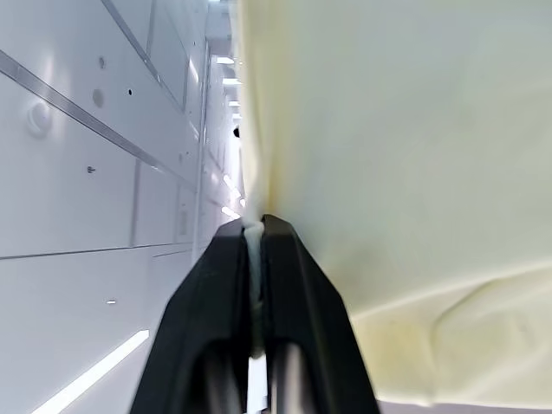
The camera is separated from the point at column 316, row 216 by 0.094 m.
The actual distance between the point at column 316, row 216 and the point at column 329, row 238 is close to 0.009 m.
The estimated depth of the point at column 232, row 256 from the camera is 0.066 m.
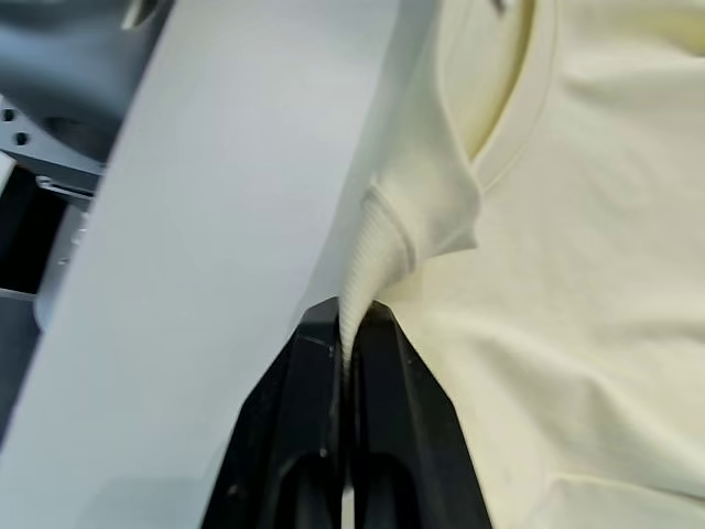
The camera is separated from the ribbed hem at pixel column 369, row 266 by 0.084 m.
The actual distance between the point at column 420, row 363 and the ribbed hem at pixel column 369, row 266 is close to 0.028 m.
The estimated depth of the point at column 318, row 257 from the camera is 0.102 m.
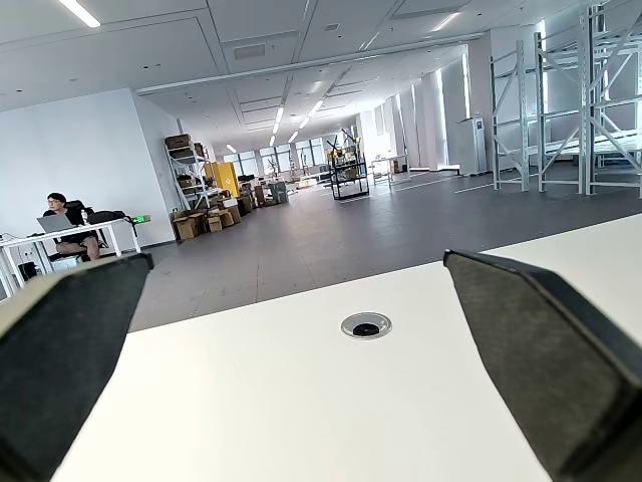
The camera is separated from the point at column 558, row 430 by 0.053 m.
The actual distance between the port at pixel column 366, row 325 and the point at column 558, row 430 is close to 0.354 m.
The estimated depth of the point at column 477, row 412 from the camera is 0.238 m.
